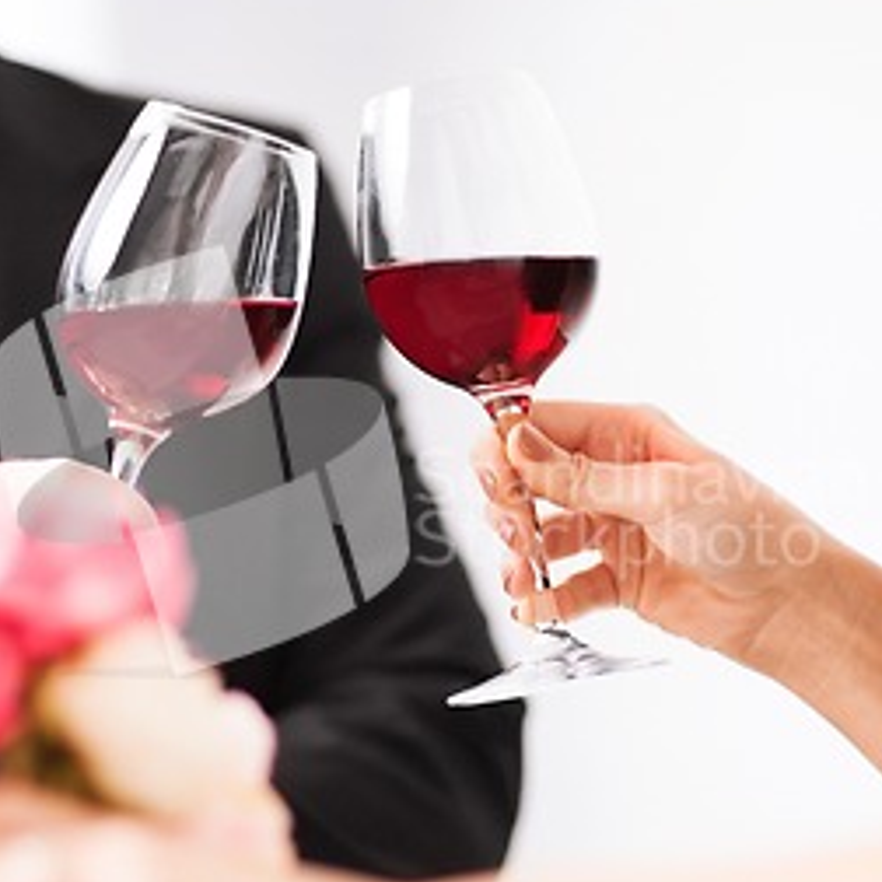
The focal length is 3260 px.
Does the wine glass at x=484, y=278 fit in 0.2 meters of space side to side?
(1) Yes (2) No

(1)

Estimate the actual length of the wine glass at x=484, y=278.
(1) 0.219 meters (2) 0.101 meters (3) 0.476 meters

(1)

